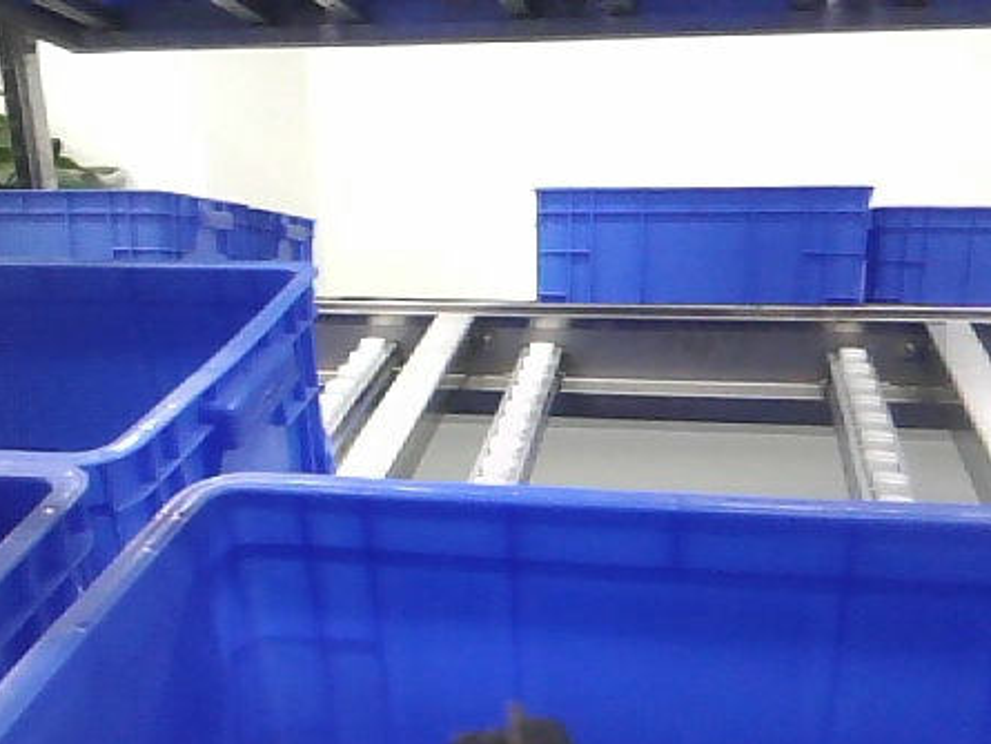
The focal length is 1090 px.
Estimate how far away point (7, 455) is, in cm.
51.9
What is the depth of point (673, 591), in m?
0.47
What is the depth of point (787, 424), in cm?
107.5
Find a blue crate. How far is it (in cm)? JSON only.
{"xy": [615, 246], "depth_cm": 146.0}
